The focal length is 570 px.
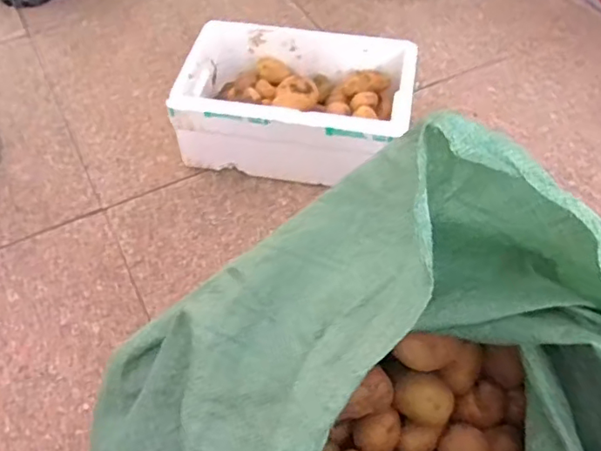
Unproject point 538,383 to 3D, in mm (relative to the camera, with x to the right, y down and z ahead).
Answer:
(192, 127, 458)

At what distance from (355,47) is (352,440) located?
0.757 m

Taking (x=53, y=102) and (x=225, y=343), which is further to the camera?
(x=53, y=102)

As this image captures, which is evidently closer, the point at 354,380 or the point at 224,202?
the point at 354,380

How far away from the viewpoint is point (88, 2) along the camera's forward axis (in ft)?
4.880

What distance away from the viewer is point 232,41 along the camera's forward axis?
1101mm

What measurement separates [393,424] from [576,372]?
0.561 ft

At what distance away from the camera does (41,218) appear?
3.314 feet

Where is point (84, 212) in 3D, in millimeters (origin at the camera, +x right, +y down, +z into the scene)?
(-387, -24, 1018)

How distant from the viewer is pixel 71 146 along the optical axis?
3.723 ft

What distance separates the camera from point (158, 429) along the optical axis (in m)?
0.498

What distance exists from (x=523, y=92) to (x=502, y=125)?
0.111m

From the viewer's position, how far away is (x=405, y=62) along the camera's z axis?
105.2 cm

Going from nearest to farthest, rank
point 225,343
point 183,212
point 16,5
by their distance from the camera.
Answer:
point 225,343
point 183,212
point 16,5

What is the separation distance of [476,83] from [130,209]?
2.553ft

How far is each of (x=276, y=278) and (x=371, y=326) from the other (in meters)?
0.101

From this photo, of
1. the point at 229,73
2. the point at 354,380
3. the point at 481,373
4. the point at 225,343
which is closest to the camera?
the point at 354,380

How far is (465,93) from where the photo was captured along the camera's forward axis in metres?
1.232

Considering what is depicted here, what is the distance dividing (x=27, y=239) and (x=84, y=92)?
0.409 metres

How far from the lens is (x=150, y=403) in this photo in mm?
499

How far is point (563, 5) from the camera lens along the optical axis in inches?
58.49

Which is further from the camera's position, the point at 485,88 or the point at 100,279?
the point at 485,88

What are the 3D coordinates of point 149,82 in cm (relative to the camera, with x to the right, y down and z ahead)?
(-33.0, -31.3, 124.5)
